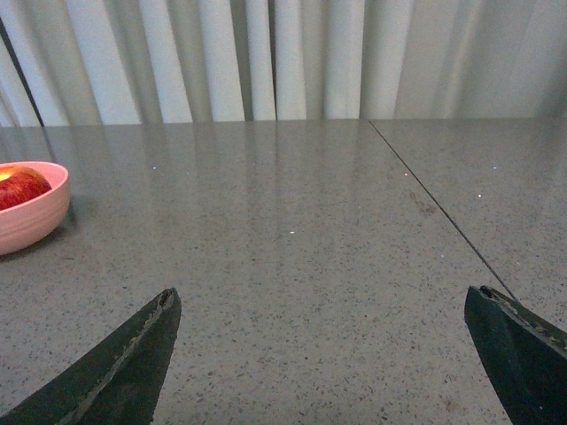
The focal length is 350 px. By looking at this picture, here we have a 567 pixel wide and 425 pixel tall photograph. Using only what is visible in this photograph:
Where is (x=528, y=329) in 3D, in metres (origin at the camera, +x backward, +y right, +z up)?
(-0.078, 0.055, -0.025)

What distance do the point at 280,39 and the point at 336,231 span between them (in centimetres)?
44.7

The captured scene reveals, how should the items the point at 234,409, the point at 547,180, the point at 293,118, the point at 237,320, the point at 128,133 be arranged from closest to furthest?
1. the point at 234,409
2. the point at 237,320
3. the point at 547,180
4. the point at 128,133
5. the point at 293,118

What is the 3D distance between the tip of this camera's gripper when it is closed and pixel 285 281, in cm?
19.5

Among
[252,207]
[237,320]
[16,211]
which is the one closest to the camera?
[237,320]

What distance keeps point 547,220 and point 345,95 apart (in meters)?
0.439

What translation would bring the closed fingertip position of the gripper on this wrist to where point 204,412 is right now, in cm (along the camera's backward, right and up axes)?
(-9.6, -5.3, -8.7)

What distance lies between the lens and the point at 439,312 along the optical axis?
0.853 feet

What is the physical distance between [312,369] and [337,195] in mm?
247

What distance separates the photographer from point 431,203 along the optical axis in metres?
0.410

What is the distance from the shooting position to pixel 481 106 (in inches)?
29.25

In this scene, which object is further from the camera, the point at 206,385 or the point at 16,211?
the point at 16,211

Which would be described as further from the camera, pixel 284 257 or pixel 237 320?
pixel 284 257

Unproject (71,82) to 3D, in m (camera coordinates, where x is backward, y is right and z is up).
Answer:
(-0.691, -0.421, 0.265)

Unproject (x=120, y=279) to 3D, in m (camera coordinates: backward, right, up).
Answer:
(-0.295, -0.138, -0.053)

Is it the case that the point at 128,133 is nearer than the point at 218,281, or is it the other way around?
the point at 218,281

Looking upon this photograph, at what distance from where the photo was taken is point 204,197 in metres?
0.427

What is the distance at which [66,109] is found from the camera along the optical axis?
2.339ft

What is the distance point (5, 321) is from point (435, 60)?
0.771 metres

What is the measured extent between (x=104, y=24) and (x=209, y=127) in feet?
0.831

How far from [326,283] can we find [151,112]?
60.0cm

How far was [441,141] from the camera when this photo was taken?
1.974 feet

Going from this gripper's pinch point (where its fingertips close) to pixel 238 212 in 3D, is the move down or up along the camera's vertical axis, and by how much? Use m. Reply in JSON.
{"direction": "up", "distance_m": 0.027}

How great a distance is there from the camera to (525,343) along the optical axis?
7.8 cm

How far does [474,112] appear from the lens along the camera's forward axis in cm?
75.1

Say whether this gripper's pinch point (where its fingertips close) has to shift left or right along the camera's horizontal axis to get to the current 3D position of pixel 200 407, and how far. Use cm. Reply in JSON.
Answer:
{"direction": "left", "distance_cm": 5.5}

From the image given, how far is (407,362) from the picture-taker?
0.223 metres
